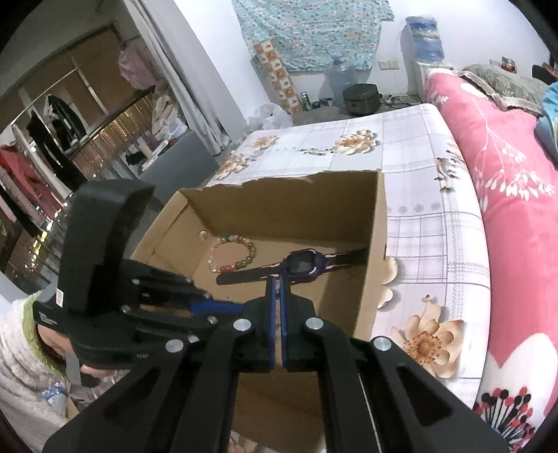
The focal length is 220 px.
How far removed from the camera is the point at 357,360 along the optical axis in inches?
2.51

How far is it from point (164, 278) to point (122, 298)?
2.16 inches

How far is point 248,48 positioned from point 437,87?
1.896m

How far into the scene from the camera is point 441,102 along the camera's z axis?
36.6 cm

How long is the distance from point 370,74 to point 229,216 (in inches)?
76.38

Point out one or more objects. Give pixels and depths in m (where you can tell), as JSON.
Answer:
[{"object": "pink floral quilt", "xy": [520, 214]}, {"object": "purple watch", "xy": [303, 262], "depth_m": 0.268}, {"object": "coloured bead bracelet", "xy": [251, 252]}, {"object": "clothes rack", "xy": [47, 143]}, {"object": "open cardboard box", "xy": [278, 207], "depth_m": 0.269}]

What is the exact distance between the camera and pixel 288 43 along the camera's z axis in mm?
1446

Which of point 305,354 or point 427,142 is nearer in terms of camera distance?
point 305,354

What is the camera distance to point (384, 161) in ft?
1.140

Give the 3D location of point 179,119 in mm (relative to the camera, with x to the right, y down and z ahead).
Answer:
(-833, -897, 1536)

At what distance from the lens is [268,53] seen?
56.98 inches

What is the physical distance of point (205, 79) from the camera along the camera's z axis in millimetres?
1418

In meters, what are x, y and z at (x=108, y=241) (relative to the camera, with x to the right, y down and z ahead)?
(-0.081, 0.007, 0.081)

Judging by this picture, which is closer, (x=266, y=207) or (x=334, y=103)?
(x=266, y=207)

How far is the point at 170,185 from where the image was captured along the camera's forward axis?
4.910 ft

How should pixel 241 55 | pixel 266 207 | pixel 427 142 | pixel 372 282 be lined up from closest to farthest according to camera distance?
pixel 372 282
pixel 266 207
pixel 427 142
pixel 241 55

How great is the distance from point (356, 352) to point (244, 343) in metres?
0.042

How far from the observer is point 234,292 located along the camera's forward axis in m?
0.296
